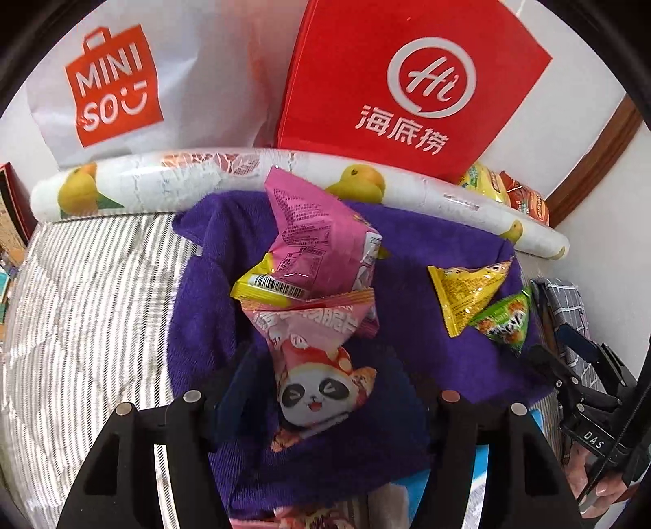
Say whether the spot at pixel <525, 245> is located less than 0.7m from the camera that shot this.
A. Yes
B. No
A. Yes
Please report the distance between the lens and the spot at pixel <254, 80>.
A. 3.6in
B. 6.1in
B. 6.1in
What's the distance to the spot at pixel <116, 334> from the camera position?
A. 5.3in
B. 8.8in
A. 5.3in
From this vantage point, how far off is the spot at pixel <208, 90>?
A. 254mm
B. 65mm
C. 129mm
C. 129mm
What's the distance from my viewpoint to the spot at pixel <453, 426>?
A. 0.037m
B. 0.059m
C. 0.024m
B. 0.059m
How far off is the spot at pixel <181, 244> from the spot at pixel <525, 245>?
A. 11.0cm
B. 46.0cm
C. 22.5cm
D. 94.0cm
B. 46.0cm
